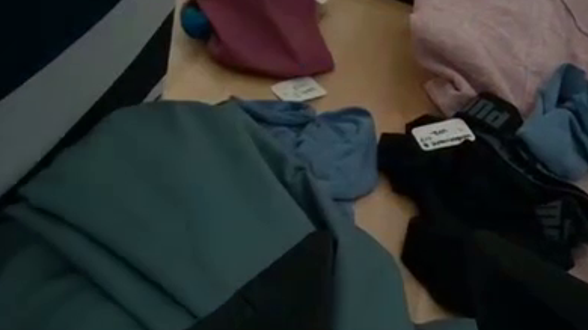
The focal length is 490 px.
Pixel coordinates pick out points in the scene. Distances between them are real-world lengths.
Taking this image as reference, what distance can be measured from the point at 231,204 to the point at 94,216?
6.4cm

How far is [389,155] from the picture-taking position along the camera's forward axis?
1.382 feet

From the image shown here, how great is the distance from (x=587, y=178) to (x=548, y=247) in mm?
140

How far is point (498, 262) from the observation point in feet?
0.28

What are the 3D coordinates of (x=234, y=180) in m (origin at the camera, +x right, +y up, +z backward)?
(-0.032, -0.008, -0.276)

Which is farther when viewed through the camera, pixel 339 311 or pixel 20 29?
pixel 339 311

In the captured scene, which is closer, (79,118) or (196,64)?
(79,118)

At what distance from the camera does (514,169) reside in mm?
387

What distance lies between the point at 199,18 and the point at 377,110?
198mm

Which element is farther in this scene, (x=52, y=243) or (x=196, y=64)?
(x=196, y=64)

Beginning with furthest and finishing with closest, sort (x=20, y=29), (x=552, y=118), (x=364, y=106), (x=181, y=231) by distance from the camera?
1. (x=364, y=106)
2. (x=552, y=118)
3. (x=181, y=231)
4. (x=20, y=29)

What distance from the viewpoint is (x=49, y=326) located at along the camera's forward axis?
0.21m

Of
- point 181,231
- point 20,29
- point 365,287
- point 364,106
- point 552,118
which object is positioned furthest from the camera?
point 364,106

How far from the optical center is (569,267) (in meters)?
0.34

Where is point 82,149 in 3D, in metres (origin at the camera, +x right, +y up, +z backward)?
(-0.109, 0.008, -0.270)

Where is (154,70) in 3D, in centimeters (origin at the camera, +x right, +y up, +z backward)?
(-10.7, 7.5, -40.1)

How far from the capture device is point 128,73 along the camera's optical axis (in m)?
0.35

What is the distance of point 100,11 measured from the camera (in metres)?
0.26

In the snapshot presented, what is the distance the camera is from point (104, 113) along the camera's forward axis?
339mm

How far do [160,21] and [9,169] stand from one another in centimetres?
15.9

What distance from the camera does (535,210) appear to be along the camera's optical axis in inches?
14.41

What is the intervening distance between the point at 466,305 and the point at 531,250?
63 millimetres

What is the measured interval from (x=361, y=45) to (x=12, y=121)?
1.325ft
